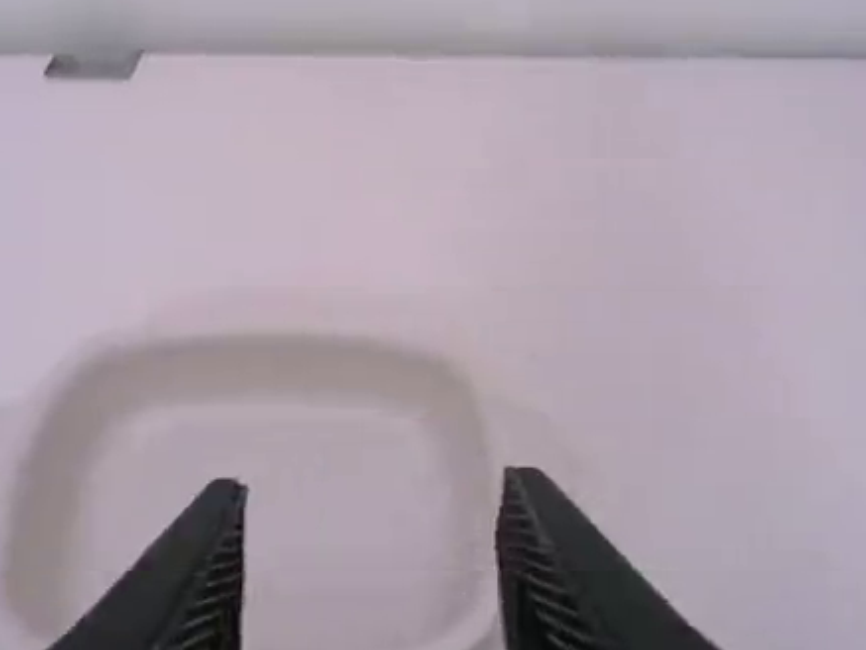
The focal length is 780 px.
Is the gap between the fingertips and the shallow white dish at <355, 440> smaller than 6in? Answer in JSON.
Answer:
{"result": false}
